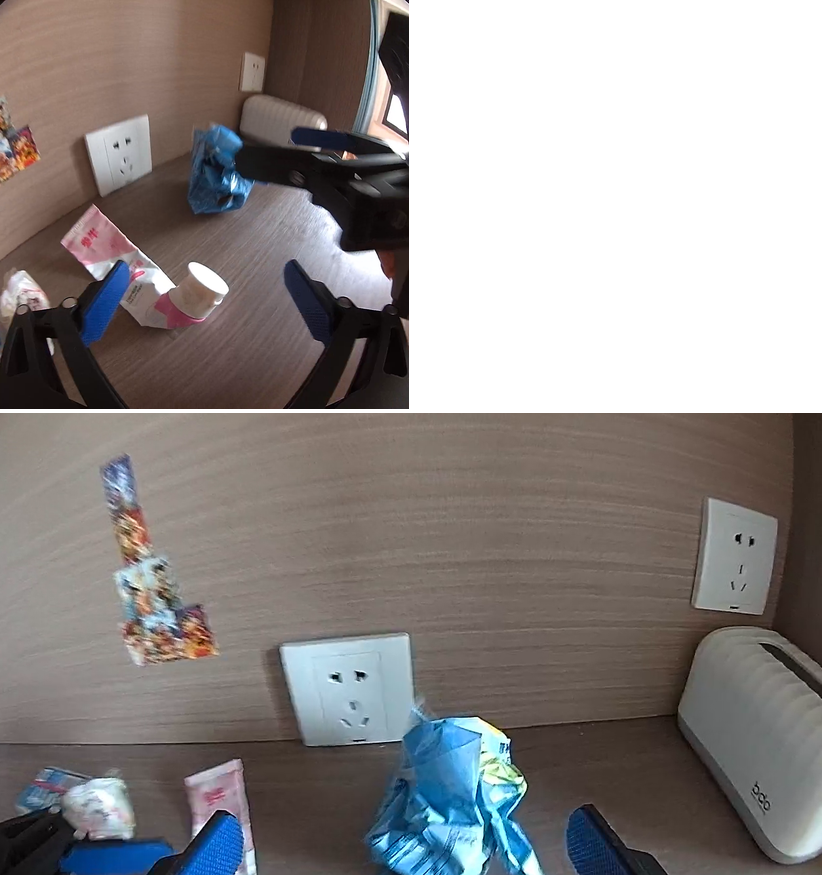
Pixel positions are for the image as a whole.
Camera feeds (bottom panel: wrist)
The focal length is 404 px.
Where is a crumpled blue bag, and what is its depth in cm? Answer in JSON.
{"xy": [446, 823], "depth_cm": 15.6}
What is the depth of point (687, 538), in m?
0.21
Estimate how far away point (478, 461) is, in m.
0.20
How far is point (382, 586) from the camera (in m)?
0.24
